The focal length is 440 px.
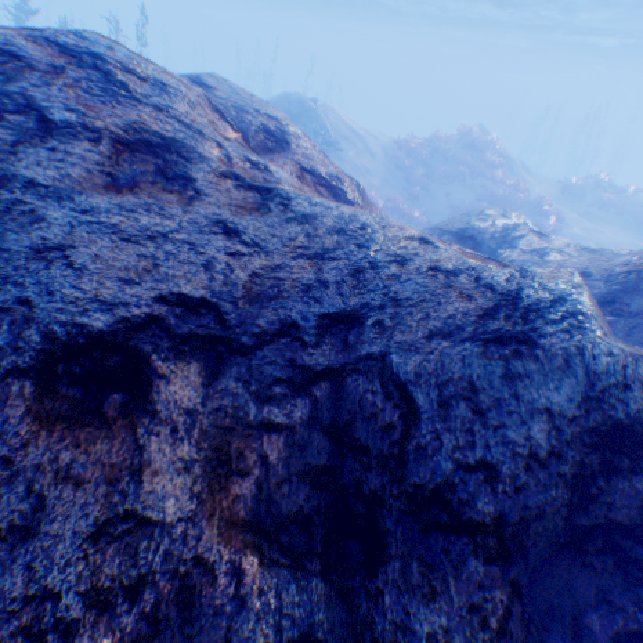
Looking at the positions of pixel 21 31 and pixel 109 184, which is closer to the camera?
pixel 109 184

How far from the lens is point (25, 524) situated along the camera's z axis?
2422 millimetres

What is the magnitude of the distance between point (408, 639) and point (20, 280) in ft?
10.4

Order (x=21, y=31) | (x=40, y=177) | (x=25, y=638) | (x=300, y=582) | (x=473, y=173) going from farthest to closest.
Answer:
1. (x=473, y=173)
2. (x=21, y=31)
3. (x=40, y=177)
4. (x=300, y=582)
5. (x=25, y=638)

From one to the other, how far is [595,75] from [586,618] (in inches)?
3028

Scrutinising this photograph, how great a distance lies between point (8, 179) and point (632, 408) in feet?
15.6

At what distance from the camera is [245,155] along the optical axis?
14.7 feet

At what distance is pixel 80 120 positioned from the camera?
11.5ft

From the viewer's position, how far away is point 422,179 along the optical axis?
21863 mm

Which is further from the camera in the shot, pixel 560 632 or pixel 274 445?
pixel 560 632

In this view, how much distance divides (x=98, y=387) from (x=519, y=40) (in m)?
54.1

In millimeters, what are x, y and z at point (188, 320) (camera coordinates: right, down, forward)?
(-938, -29, 3236)

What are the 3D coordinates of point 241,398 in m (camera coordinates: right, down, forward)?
(-0.55, 0.52, 3.19)

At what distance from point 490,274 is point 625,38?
43.2 meters

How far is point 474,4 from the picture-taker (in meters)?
30.6

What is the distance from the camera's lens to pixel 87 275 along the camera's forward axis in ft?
9.80

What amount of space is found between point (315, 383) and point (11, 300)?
201 centimetres

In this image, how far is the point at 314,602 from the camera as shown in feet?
9.26

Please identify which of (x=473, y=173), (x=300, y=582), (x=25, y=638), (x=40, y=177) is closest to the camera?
(x=25, y=638)

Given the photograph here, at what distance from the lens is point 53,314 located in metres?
2.85

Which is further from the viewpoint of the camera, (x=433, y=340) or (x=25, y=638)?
(x=433, y=340)

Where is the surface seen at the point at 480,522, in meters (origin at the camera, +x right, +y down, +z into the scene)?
(1.00, 1.23, 2.85)

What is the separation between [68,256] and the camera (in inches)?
118
